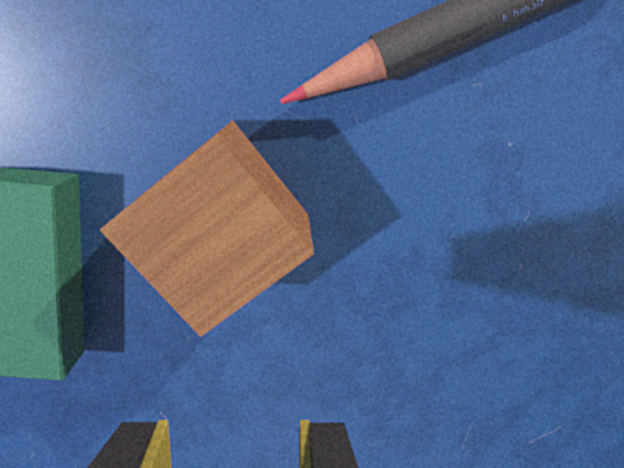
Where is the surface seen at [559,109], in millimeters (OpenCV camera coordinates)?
(92, -46, 195)

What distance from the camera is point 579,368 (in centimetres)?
22.9

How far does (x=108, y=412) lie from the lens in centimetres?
22.6

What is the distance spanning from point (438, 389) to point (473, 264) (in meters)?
0.06

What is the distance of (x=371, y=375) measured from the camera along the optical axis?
226 mm

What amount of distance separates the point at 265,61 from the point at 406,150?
0.202 feet

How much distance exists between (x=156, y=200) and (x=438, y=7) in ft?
0.36

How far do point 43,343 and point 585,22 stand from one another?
229mm

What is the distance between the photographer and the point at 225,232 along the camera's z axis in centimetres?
15.5

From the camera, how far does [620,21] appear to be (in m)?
0.19

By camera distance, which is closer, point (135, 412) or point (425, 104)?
point (425, 104)

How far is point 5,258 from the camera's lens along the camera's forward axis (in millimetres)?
178

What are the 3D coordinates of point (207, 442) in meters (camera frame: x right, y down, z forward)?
(-0.048, 0.095, 0.233)

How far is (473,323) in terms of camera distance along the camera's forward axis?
0.22 metres

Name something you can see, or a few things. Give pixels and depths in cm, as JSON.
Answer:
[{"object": "block", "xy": [26, 271], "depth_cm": 18.0}, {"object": "marker", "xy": [420, 42], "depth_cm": 17.0}, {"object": "cube", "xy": [213, 230], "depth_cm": 15.5}]

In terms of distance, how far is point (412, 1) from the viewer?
0.594 feet
